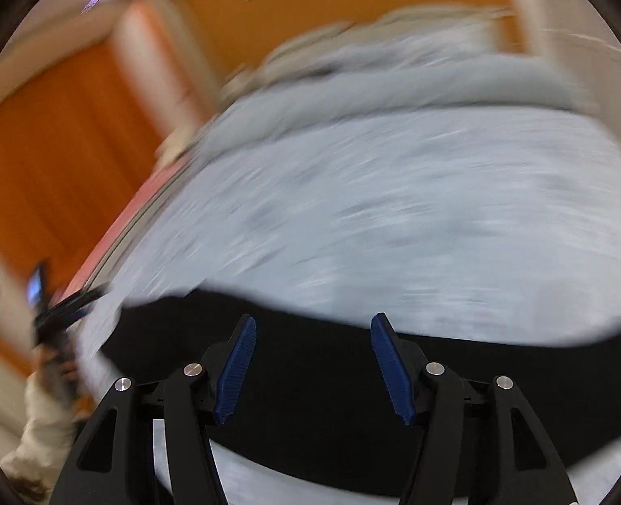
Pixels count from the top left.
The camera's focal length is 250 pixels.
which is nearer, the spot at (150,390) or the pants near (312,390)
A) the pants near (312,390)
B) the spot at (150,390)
B
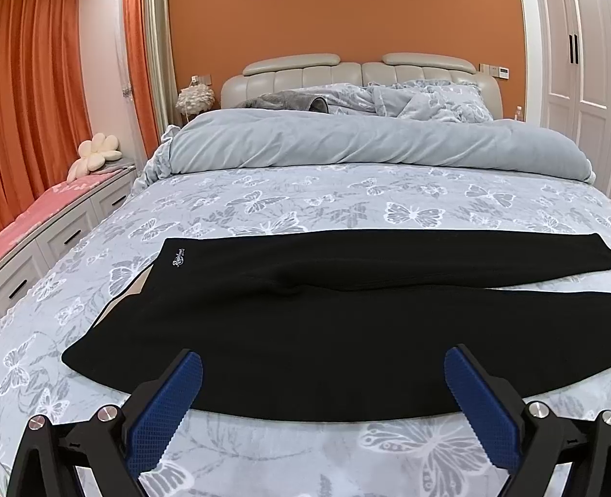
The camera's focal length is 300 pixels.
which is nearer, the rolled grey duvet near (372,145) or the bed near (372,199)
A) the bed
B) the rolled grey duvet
A
